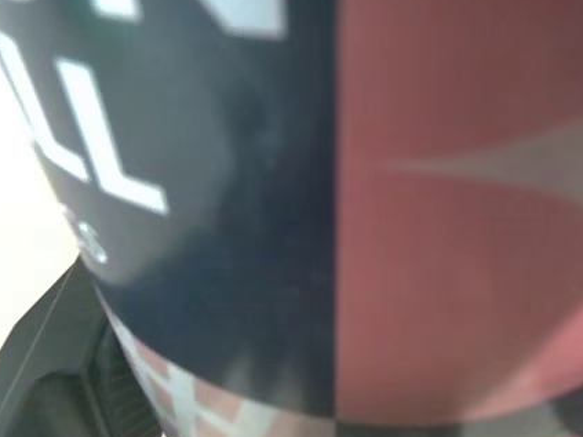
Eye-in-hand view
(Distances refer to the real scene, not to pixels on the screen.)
### How much distance lies between pixel (x=434, y=109) and pixel (x=382, y=261), point to point?
Best guess: 1.4 cm.

### At what distance from the camera does pixel (x=237, y=79) appear?
It's roughly 4.0 cm from the lens.

### From the camera, how far is pixel (x=553, y=124)?
I'd estimate 4.0 cm.

### Estimate how far from the lens pixel (x=434, y=109) is.
About 3.9 cm.

### Depth check: is pixel (x=280, y=70) in front of pixel (x=123, y=405) from the camera's point of view?
yes

### Could you estimate how far pixel (x=382, y=261) is from the camera?
It's 4.7 cm away.

### Looking at this photo, what's the depth of pixel (x=414, y=192)?
The depth is 4.3 cm.

